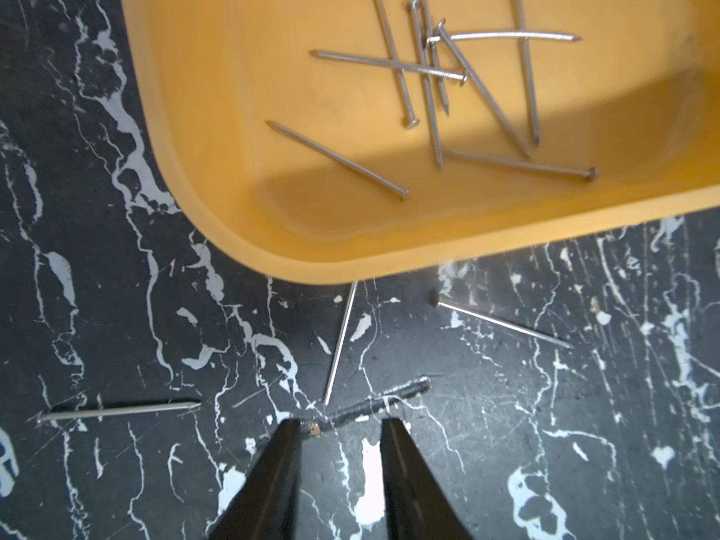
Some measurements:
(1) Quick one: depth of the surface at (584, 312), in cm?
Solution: 15.9 centimeters.
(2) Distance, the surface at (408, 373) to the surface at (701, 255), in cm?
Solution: 15.9 centimeters.
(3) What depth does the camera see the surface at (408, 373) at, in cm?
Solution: 15.3 centimeters.
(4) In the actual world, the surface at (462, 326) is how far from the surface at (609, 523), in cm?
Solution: 12.2 centimeters.
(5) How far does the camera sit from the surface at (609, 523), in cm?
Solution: 16.4 centimeters.
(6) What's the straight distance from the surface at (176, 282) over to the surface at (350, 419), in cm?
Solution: 10.6 centimeters.
